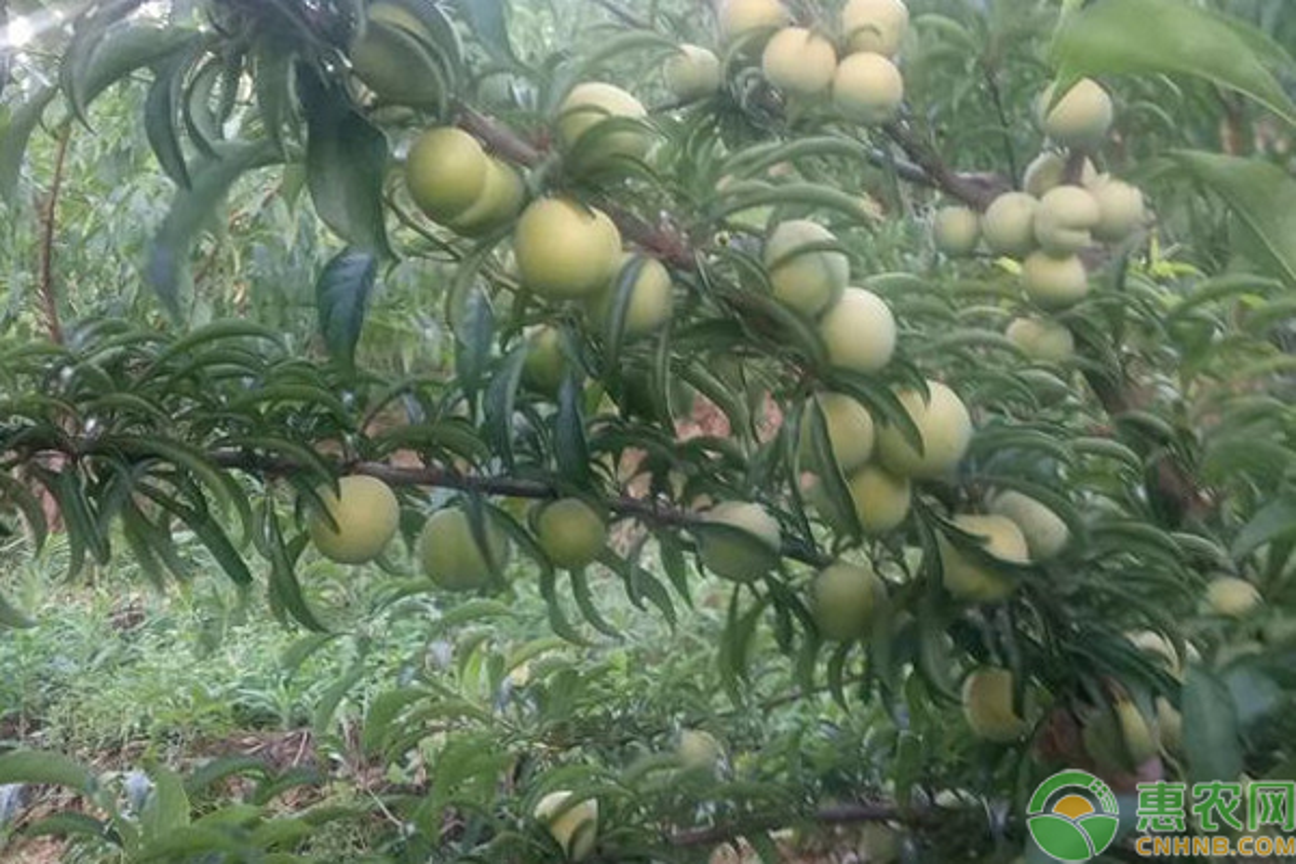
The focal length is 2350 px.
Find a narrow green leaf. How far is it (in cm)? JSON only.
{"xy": [344, 167], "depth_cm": 103.9}
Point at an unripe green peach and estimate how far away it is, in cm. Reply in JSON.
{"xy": [567, 249], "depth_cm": 105.0}
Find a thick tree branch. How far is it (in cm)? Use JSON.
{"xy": [439, 478], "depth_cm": 122.8}
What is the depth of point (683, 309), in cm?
112.9
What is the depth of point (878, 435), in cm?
116.7
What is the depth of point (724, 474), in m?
1.268
